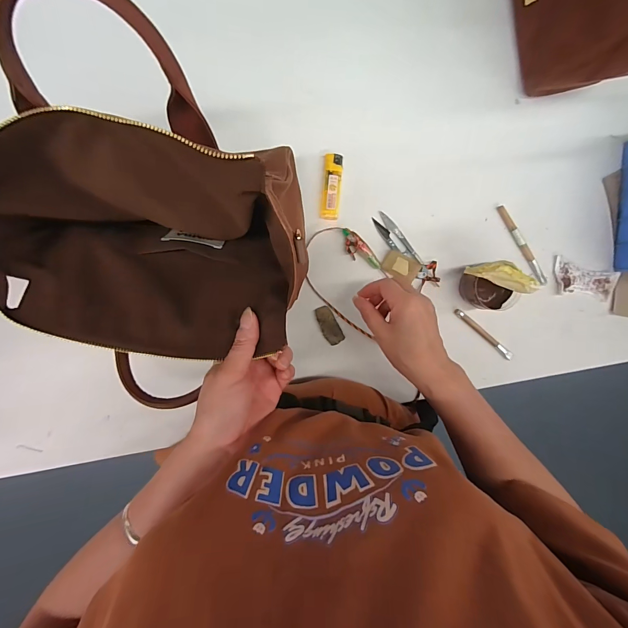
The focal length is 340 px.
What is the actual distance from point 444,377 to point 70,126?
1.185 ft

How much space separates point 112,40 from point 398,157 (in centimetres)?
33.9

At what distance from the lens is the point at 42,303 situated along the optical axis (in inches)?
10.98

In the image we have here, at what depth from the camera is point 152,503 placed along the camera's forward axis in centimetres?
27.5

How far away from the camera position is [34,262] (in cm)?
28.4

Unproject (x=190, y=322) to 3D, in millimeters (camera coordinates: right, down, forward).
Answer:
(-111, 8, 310)

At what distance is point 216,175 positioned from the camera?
254 mm

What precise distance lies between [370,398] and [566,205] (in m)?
0.394

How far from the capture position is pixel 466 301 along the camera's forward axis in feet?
1.547

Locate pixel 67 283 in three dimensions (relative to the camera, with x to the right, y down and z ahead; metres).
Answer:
(-0.209, -0.025, 0.291)

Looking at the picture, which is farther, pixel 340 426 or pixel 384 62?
pixel 384 62

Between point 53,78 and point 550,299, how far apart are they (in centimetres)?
60.8

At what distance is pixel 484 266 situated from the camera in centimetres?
43.1

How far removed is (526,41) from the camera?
0.442 metres

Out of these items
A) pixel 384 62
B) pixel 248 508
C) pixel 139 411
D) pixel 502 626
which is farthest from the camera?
pixel 384 62

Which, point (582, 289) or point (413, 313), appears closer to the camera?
point (413, 313)

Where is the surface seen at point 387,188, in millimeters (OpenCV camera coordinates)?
(99, -168, 462)

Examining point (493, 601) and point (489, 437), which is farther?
point (489, 437)

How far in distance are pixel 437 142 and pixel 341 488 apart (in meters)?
0.454

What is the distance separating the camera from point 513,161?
1.557 feet

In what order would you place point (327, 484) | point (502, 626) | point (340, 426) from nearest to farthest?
point (502, 626)
point (327, 484)
point (340, 426)

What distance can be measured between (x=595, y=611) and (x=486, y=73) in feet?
1.852

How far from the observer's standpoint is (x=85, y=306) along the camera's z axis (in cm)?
29.3
